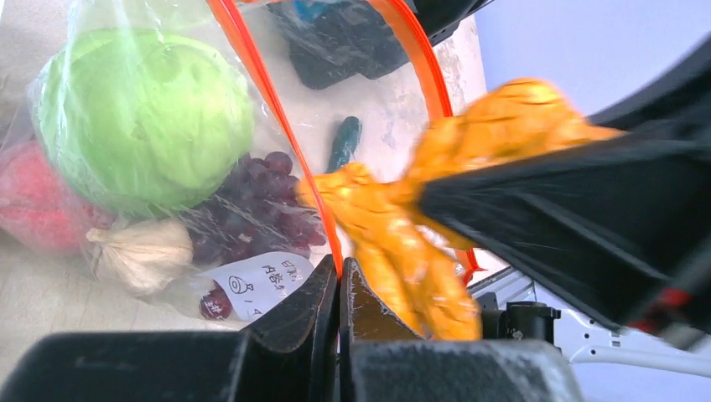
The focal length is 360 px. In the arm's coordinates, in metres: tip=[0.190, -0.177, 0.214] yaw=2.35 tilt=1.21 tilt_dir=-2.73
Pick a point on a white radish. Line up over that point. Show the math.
White radish: pixel (138, 252)
Where the gripper would land: (174, 272)
Error right in the image ≈ -0.052 m
Error up in the image ≈ 0.006 m
Image right, in the arm's axes = (cos(yaw), sin(yaw)) = (cos(2.35), sin(2.35)) = (-0.703, 0.711)
Image up, in the arm's axes = (-sin(yaw), cos(yaw)) = (-0.711, -0.703)
Move = error right × image right + error up × image up = -0.052 × (-0.703, 0.711) + 0.006 × (-0.711, -0.703) = (0.032, -0.041) m
Target = tip + move = (0.190, -0.177) + (0.032, -0.041) = (0.222, -0.218) m
Distance to move = √(0.032² + (-0.041)²) = 0.052 m
Lined up to begin with (within 0.02 m)? 0.052 ≥ 0.02, so no
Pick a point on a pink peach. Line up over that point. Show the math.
Pink peach: pixel (33, 210)
Where the gripper would land: (174, 272)
Error right in the image ≈ -0.094 m
Error up in the image ≈ 0.033 m
Image right, in the arm's axes = (cos(yaw), sin(yaw)) = (cos(2.35), sin(2.35)) = (-0.703, 0.711)
Image up, in the arm's axes = (-sin(yaw), cos(yaw)) = (-0.711, -0.703)
Move = error right × image right + error up × image up = -0.094 × (-0.703, 0.711) + 0.033 × (-0.711, -0.703) = (0.043, -0.090) m
Target = tip + move = (0.190, -0.177) + (0.043, -0.090) = (0.233, -0.267) m
Distance to move = √(0.043² + (-0.090)²) = 0.100 m
Lined up to begin with (within 0.02 m)? 0.100 ≥ 0.02, so no
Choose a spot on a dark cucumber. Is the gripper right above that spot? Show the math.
Dark cucumber: pixel (344, 142)
Where the gripper would land: (174, 272)
Error right in the image ≈ 0.164 m
Error up in the image ≈ 0.154 m
Image right, in the arm's axes = (cos(yaw), sin(yaw)) = (cos(2.35), sin(2.35)) = (-0.703, 0.711)
Image up, in the arm's axes = (-sin(yaw), cos(yaw)) = (-0.711, -0.703)
Move = error right × image right + error up × image up = 0.164 × (-0.703, 0.711) + 0.154 × (-0.711, -0.703) = (-0.225, 0.008) m
Target = tip + move = (0.190, -0.177) + (-0.225, 0.008) = (-0.035, -0.169) m
Distance to move = √((-0.225)² + 0.008²) = 0.225 m
Lined up (within 0.02 m)? 0.225 ≥ 0.02, so no
